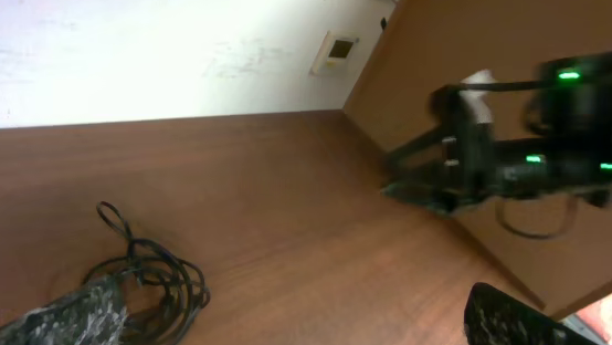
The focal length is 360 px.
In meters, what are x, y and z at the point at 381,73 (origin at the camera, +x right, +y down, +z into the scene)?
(0.236, -0.308, 1.121)

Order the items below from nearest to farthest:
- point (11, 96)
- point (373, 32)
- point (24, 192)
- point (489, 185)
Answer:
point (489, 185) → point (24, 192) → point (11, 96) → point (373, 32)

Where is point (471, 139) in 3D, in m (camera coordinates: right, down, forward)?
(0.146, -0.029, 0.318)

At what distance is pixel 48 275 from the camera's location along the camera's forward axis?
47.1cm

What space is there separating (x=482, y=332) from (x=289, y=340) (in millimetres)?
512

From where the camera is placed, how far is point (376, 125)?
1.168 metres

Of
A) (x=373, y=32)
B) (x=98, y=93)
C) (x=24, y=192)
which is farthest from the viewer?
(x=373, y=32)

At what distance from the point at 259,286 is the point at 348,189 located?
395 mm

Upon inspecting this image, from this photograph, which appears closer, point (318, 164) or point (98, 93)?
point (98, 93)

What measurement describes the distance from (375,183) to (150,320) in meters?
0.667

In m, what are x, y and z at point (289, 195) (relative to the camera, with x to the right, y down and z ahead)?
(-0.036, 0.051, 0.801)

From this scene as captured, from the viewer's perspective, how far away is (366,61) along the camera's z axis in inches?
44.99

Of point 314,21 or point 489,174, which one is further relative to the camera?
point 314,21

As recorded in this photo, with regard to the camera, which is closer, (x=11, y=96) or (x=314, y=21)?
(x=11, y=96)

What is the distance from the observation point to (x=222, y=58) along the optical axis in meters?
0.796

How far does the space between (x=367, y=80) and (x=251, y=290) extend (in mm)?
813

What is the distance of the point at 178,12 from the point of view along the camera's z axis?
66.3 cm

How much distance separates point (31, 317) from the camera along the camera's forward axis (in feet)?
0.227

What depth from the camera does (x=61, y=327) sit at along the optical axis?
0.070m

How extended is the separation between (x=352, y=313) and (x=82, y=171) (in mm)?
534

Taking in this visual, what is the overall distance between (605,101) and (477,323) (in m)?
0.318

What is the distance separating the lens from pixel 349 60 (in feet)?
3.543

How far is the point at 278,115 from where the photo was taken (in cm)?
104.4
